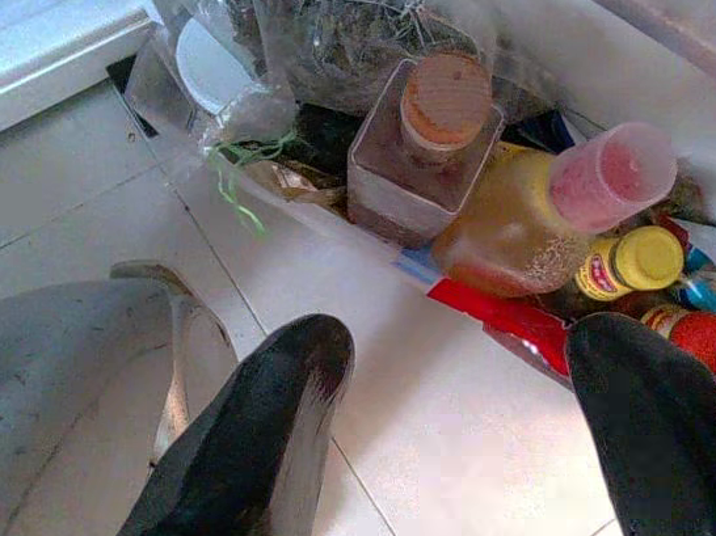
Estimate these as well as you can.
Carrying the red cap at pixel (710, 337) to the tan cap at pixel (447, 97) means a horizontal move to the left in the frame.
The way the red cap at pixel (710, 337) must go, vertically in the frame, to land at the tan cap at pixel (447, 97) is up.
